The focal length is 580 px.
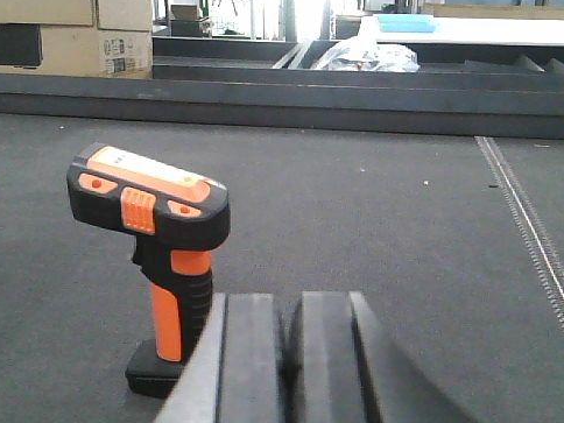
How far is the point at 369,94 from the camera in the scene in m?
0.946

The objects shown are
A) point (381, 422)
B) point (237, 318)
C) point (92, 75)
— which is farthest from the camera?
point (92, 75)

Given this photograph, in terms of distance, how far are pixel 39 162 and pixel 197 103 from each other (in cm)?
28.4

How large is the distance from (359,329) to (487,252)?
0.550m

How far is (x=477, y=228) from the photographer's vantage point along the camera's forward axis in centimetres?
65.9

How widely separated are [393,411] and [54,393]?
1.362 ft

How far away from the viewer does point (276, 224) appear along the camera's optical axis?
673mm

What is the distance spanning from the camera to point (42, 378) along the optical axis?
45.2 centimetres

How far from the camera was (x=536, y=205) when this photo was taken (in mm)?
712

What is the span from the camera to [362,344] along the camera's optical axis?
10.0 centimetres

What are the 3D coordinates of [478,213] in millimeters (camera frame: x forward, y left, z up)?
(694, -235, -2)

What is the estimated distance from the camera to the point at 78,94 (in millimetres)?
1037

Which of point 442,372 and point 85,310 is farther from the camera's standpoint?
point 85,310

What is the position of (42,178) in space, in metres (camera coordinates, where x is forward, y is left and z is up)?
(0.805, 0.332, 0.046)

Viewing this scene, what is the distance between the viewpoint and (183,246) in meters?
0.364

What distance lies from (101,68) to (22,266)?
0.546 metres

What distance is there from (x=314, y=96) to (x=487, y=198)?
1.177ft

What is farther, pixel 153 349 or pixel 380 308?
pixel 380 308

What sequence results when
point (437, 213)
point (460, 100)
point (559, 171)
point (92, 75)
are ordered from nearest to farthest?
point (437, 213) → point (559, 171) → point (460, 100) → point (92, 75)

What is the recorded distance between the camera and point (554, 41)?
6.236 ft

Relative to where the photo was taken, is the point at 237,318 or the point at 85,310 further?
the point at 85,310

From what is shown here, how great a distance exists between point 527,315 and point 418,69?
1.311 metres

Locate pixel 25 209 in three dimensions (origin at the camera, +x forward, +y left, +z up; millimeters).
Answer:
(720, 317, 3)
